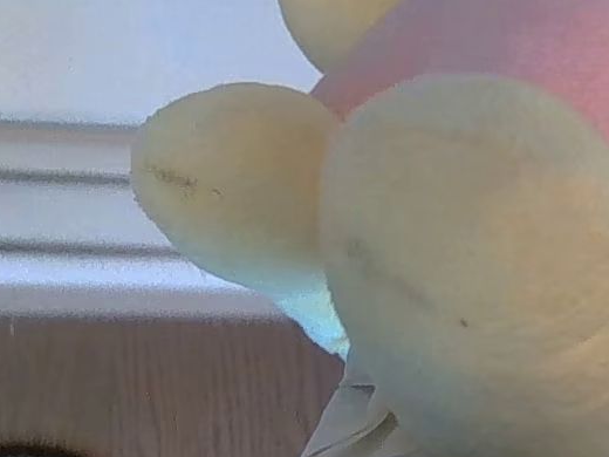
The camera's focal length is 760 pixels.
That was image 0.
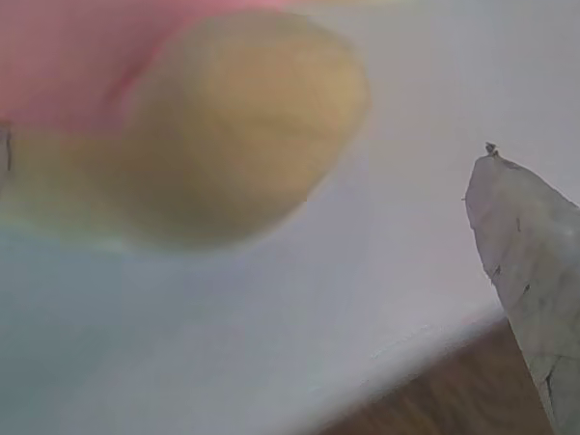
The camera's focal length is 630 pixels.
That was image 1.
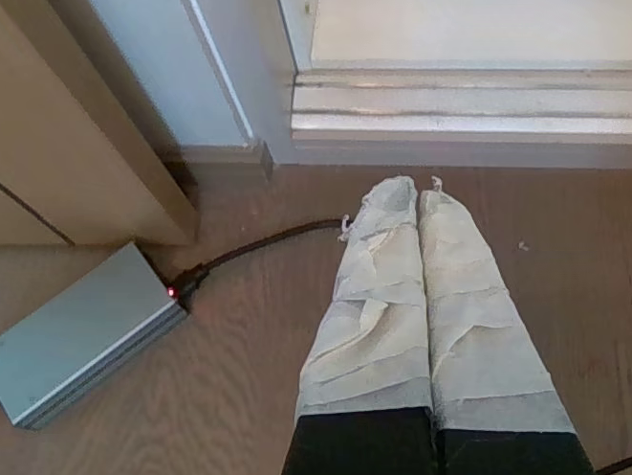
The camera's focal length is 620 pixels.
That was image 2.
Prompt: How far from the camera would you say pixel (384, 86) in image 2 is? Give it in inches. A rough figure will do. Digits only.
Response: 31

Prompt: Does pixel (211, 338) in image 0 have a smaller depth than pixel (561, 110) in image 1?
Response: No

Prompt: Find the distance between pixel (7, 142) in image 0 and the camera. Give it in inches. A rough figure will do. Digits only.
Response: 19

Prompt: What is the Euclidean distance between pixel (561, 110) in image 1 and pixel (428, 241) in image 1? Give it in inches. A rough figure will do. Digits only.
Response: 3

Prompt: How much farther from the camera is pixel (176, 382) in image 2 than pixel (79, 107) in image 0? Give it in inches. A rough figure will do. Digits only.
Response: 10

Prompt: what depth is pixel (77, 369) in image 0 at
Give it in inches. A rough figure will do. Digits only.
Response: 20

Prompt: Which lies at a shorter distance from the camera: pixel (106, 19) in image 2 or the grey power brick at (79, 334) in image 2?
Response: pixel (106, 19) in image 2

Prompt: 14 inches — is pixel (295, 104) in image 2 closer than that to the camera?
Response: No

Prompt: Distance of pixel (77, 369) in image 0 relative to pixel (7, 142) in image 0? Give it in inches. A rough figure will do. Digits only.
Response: 6

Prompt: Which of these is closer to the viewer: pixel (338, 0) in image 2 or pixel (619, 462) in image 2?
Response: pixel (619, 462) in image 2

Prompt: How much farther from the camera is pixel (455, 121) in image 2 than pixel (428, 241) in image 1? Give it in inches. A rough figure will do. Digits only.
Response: 21

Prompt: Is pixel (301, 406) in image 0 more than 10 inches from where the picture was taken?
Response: Yes

